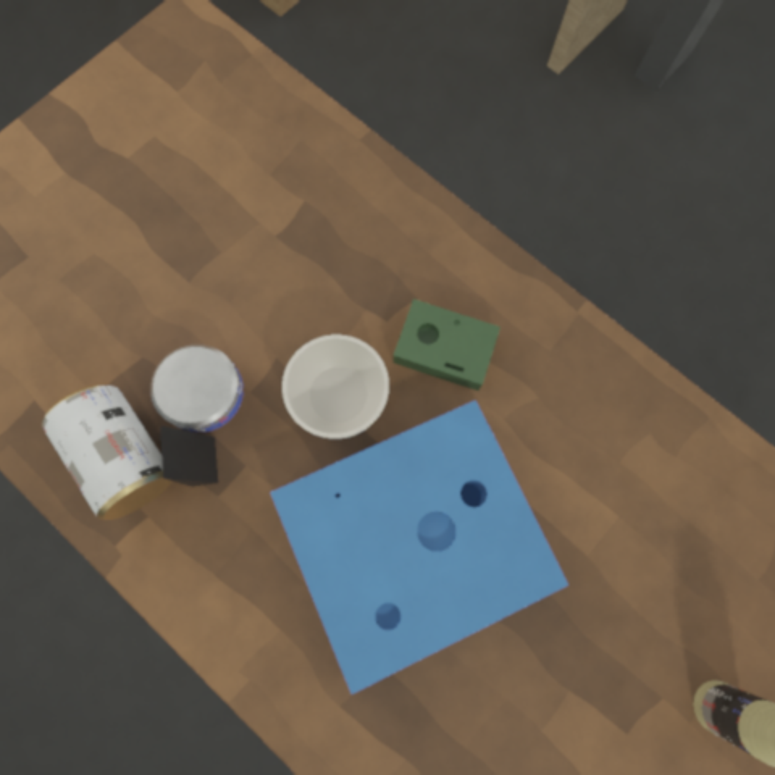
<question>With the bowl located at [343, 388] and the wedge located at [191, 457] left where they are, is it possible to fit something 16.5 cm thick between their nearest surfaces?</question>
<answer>no</answer>
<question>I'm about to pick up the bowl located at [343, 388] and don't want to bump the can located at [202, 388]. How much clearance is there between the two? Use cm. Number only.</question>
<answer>4.8</answer>
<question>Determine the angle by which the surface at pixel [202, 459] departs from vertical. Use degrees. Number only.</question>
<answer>18</answer>
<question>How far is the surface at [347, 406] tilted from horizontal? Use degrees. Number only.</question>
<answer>0</answer>
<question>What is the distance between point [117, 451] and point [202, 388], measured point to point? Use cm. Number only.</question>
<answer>9.8</answer>
